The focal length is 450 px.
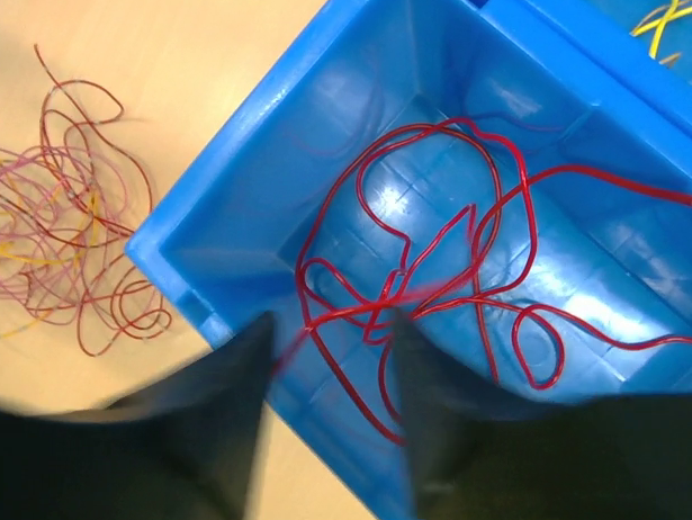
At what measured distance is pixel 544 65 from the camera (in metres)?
0.133

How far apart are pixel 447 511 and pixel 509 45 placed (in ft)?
0.433

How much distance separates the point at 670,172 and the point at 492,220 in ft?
0.356

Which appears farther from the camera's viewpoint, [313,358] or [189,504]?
[313,358]

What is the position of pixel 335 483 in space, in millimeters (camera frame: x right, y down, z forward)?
(-6, 132, 260)

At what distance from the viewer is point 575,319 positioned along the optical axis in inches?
8.77

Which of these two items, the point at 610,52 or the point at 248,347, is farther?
the point at 610,52

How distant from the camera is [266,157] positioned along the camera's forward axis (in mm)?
169

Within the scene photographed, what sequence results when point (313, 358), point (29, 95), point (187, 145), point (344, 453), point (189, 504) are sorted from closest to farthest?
point (189, 504), point (344, 453), point (313, 358), point (187, 145), point (29, 95)

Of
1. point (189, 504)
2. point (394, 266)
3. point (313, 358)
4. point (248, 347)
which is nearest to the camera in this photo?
point (189, 504)

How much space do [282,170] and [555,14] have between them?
111 millimetres

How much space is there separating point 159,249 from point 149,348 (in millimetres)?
151

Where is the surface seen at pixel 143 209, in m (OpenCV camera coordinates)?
(-0.131, -0.032, 0.287)

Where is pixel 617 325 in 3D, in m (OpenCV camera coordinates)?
(0.137, 0.033, 0.222)

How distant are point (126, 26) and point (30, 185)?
0.127 metres

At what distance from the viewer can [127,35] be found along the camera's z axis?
0.290 m

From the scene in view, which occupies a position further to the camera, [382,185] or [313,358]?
[382,185]

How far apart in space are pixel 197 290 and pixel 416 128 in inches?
5.76

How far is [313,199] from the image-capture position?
241mm

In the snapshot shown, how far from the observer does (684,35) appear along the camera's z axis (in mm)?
215

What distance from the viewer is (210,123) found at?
0.910 ft

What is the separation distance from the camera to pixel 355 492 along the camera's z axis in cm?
16.1

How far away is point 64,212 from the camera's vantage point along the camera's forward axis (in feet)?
0.984
